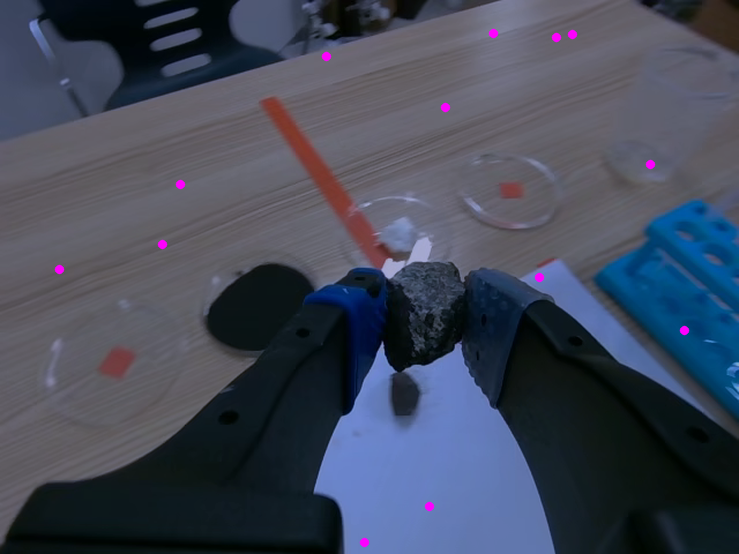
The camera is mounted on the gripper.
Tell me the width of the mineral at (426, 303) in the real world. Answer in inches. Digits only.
0.9
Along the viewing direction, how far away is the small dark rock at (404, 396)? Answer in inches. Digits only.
11.0
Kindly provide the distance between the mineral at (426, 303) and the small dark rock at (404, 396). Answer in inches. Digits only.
6.2
